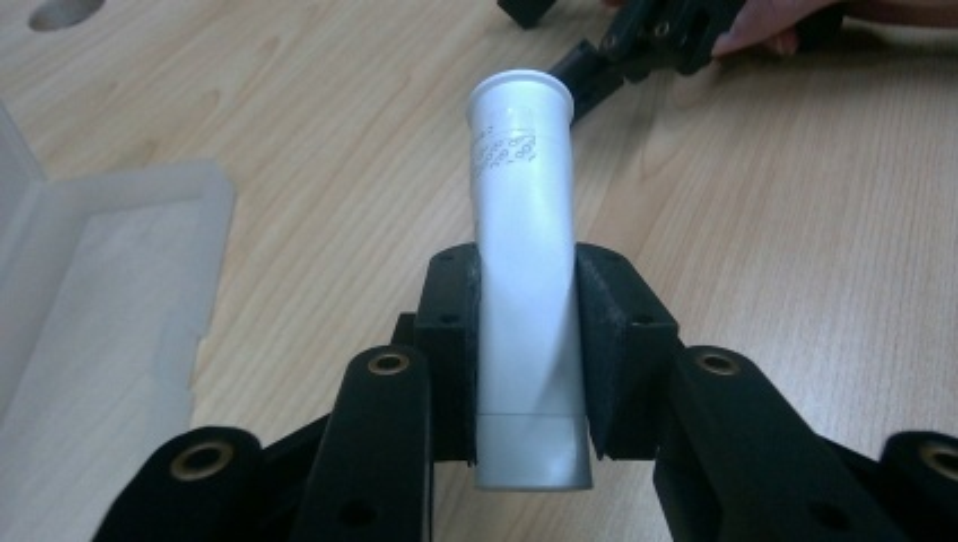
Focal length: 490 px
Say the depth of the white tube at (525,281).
9.6 centimetres
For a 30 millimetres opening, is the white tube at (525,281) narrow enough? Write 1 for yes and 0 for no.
1
